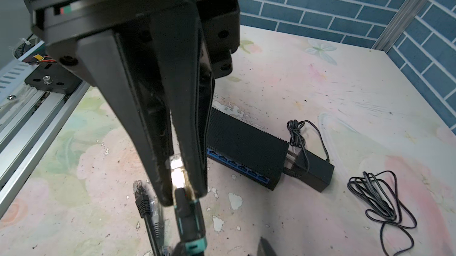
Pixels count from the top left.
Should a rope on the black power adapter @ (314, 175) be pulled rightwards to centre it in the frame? No
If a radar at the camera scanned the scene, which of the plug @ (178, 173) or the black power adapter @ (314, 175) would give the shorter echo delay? The plug
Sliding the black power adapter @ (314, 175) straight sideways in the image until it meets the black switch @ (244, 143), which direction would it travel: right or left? Left
